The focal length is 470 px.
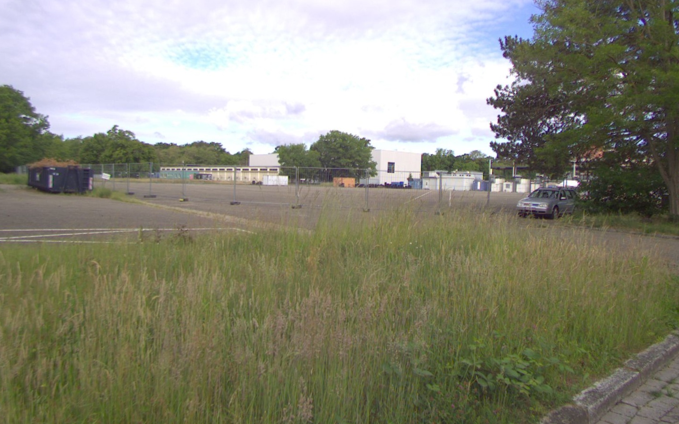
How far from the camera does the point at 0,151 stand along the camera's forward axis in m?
61.8

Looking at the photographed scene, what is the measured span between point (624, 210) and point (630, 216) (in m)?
0.61

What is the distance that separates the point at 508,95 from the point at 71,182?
26171 millimetres

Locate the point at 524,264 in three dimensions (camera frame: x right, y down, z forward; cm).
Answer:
(221, 60, 568)

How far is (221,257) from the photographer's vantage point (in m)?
5.30

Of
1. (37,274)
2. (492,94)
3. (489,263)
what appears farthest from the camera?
(492,94)

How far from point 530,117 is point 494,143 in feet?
7.74

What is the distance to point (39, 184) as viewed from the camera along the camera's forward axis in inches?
1131

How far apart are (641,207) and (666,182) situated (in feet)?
4.34

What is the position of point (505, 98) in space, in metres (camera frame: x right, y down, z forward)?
(9.53, -6.28, 26.97)

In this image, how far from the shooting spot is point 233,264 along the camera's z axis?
5.97m

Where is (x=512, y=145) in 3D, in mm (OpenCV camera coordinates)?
(9830, -3640, 26754)

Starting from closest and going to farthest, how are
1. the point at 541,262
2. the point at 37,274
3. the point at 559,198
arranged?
the point at 37,274 < the point at 541,262 < the point at 559,198

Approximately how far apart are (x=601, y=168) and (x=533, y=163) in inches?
285

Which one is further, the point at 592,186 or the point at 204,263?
the point at 592,186

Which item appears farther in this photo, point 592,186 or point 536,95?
point 536,95

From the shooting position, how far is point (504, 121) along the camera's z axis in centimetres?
2687

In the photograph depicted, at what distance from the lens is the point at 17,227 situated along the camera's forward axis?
995 centimetres

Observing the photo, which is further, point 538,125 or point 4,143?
point 4,143

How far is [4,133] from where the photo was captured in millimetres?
63759

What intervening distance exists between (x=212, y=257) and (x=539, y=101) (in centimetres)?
2538

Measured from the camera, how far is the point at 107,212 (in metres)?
15.5

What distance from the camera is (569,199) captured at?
22883 millimetres
